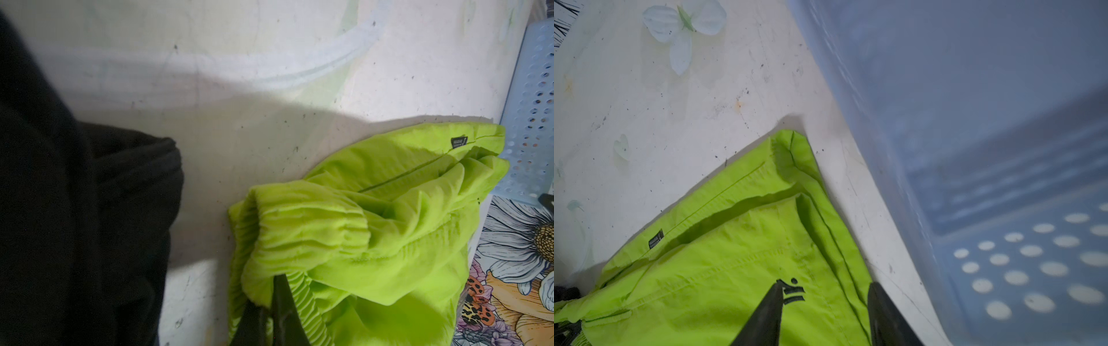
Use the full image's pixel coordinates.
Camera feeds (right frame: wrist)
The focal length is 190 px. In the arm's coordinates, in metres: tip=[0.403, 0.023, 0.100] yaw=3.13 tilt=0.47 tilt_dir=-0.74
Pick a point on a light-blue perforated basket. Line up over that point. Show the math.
Light-blue perforated basket: at (974, 150)
Where the gripper would land: (858, 225)
Offset right in the image ≈ 0.079 m
Offset up in the image ≈ 0.064 m
Image right, in the arm's axes = (cos(yaw), sin(yaw)) = (cos(3.13), sin(3.13)) = (-1.000, 0.012)
Image up, in the arm's axes = (-sin(yaw), cos(yaw)) = (-0.012, -1.000)
Move = offset right × image right + offset up × image up = 0.079 × (-1.000, 0.012) + 0.064 × (-0.012, -1.000) = (-0.080, -0.063) m
Goal = tip + move = (0.403, 0.023) + (-0.080, -0.063) = (0.323, -0.040) m
Length of the move = √((-0.080)² + (-0.063)²) = 0.102 m
Lined up before moving (within 0.02 m)? 0.102 ≥ 0.02, so no
